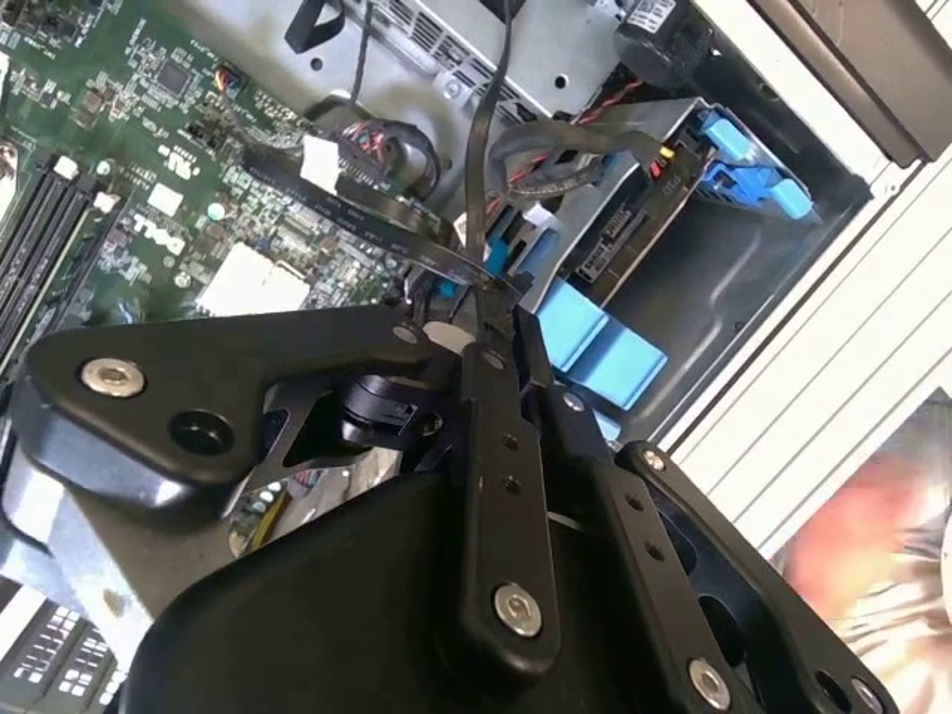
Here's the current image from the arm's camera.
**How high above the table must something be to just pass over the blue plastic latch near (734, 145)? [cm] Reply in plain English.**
Its top is 15 cm up.

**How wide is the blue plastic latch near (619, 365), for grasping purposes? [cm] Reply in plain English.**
roughly 3 cm

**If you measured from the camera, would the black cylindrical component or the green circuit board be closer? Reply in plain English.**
The black cylindrical component is in front.

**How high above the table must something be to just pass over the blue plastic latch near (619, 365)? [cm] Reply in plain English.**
It reaches 15 cm.

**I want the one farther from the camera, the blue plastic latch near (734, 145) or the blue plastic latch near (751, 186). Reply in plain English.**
The blue plastic latch near (751, 186) is further.

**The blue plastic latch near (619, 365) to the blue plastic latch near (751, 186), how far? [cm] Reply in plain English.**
~9 cm

